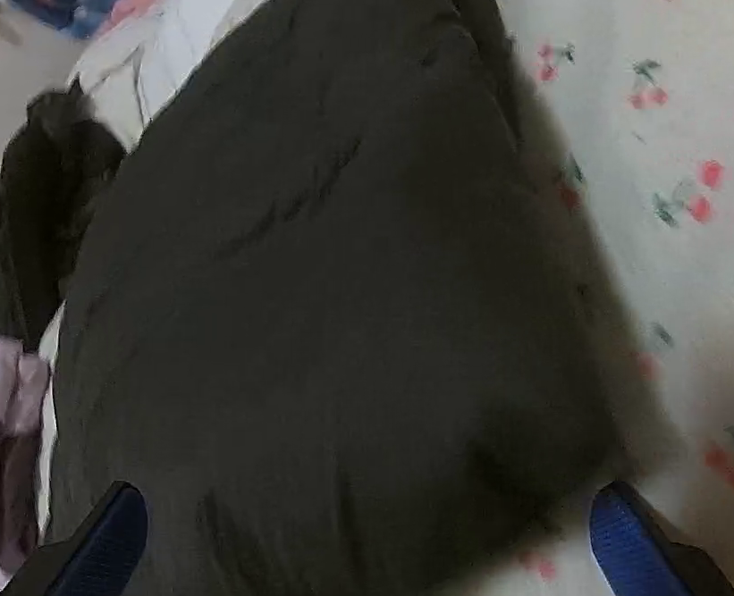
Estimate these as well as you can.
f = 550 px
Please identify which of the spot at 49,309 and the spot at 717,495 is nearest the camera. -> the spot at 717,495
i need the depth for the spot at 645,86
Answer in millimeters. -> 119 millimetres
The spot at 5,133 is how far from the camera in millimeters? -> 1242 millimetres
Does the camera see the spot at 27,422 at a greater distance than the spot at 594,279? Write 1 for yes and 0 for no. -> 1
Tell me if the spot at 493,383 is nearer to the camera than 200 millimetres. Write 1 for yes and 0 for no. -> 1
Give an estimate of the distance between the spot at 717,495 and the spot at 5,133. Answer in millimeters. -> 1657 millimetres
